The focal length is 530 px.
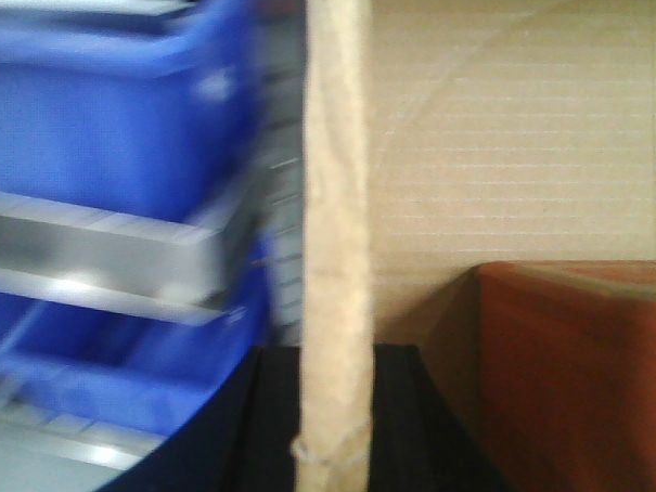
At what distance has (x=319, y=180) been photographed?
0.079 m

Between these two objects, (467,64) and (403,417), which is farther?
(467,64)

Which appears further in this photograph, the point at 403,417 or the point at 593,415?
the point at 593,415

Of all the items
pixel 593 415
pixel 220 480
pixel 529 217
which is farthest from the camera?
pixel 529 217

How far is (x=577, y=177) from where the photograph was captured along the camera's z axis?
0.257 m

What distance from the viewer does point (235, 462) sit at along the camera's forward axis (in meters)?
0.080

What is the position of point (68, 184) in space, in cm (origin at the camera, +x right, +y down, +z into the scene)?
(-21.1, -5.0, 43.5)

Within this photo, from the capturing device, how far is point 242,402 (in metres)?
0.093

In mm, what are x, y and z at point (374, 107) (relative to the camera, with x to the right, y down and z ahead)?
(23, -68, 260)

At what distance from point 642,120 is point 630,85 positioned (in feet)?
0.059

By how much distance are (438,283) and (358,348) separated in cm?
19.2

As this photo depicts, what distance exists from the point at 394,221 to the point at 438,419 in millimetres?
181

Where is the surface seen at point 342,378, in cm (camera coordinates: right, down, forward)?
(0.2, 1.9, 7.8)

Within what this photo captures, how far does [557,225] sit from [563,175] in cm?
2.4

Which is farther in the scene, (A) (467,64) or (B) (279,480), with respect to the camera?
(A) (467,64)

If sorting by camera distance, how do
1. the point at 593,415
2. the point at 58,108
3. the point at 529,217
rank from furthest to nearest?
the point at 58,108
the point at 529,217
the point at 593,415

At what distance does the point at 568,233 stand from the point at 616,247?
2.3cm

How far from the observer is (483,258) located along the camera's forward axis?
0.262 metres

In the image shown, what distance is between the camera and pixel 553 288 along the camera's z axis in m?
0.218

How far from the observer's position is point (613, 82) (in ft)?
0.829

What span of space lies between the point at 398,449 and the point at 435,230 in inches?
7.45

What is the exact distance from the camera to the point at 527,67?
0.251m

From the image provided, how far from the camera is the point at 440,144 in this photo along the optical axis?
25.7 centimetres
